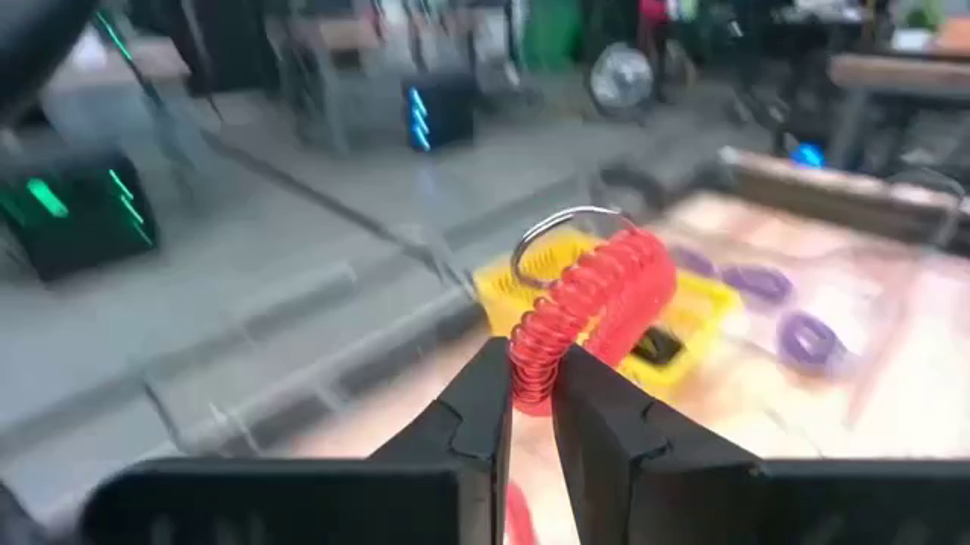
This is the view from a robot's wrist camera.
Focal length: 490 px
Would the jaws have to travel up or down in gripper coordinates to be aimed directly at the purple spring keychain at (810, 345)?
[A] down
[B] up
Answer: A
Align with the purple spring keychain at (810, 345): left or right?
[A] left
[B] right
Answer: B
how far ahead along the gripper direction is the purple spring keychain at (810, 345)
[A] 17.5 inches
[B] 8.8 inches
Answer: B
